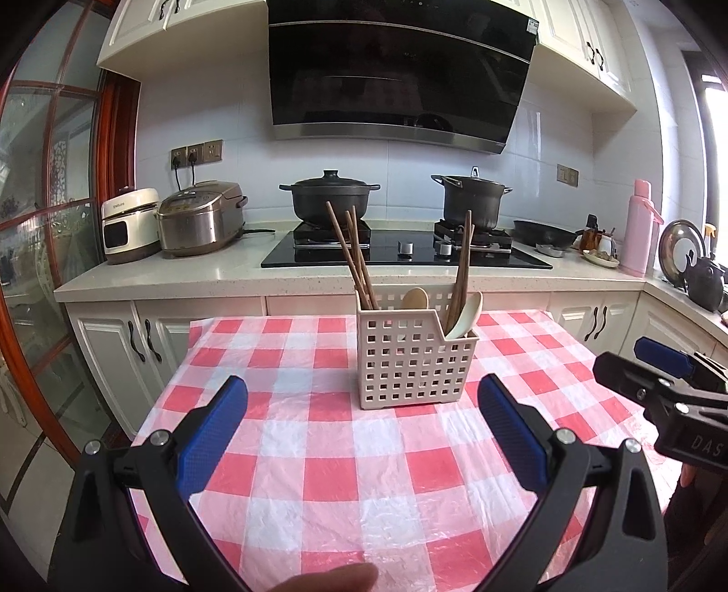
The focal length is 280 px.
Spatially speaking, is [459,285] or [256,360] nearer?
[459,285]

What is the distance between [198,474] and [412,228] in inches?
44.78

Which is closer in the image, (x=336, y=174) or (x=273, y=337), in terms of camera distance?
(x=273, y=337)

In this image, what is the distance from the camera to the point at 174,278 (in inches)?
22.04

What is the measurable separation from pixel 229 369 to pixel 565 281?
2.712ft

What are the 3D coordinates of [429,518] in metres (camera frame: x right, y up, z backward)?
(0.065, -0.213, -0.207)

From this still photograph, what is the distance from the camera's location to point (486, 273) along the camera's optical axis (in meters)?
0.61

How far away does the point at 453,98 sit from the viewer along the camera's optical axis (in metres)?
0.78

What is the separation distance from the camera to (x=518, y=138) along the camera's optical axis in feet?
3.33

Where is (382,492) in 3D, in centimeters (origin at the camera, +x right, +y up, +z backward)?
(2.0, -19.8, -24.0)

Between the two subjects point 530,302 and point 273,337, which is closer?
point 273,337

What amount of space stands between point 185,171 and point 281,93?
54.5cm

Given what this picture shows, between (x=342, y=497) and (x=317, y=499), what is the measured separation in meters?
0.03

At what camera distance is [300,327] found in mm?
565

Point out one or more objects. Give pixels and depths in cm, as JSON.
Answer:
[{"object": "white spoon", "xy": [469, 314], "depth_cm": 34.4}, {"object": "white perforated utensil basket", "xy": [412, 360], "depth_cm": 33.0}, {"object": "wok", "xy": [544, 233], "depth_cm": 95.2}, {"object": "wooden spoon", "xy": [415, 298], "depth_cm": 36.1}, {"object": "counter", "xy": [219, 269], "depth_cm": 61.7}, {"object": "red-and-white checked tablecloth", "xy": [319, 478], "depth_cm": 25.4}]

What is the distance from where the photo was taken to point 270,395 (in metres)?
0.38

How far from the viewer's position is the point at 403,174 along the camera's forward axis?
3.481 feet

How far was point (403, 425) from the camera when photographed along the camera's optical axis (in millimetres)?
330
